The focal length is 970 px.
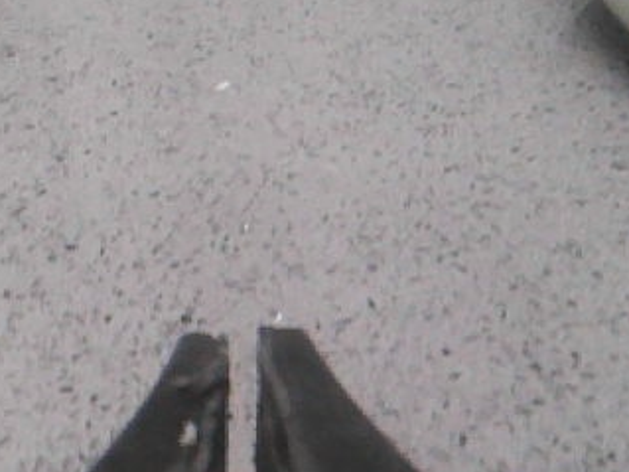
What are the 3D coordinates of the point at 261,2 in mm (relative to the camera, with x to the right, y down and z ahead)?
(-17, -76, 313)

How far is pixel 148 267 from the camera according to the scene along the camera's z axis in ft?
0.671

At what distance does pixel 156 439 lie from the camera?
8.6cm

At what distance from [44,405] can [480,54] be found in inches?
6.90

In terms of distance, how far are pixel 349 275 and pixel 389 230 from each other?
0.73 inches

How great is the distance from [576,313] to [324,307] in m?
0.050

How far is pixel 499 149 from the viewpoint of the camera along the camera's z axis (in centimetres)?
25.0

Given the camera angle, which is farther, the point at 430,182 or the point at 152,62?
the point at 152,62

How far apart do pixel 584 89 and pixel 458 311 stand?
107mm

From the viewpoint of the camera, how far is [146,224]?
21.5 centimetres

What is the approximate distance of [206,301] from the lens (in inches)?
7.78

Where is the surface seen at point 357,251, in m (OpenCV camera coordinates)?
(0.009, 0.003, 0.212)

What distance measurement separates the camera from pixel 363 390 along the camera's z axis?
0.183m

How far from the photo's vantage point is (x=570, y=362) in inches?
7.50

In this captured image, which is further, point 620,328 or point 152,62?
point 152,62

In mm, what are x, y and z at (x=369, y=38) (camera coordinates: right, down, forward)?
(17, -60, 296)

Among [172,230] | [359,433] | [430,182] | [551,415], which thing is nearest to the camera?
[359,433]

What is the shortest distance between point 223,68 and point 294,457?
20.4 cm

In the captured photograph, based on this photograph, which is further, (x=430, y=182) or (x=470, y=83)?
(x=470, y=83)

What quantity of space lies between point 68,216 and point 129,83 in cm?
6.2

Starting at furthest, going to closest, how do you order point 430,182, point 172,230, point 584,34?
point 584,34
point 430,182
point 172,230

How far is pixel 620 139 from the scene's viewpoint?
0.257 metres

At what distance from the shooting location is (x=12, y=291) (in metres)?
0.196
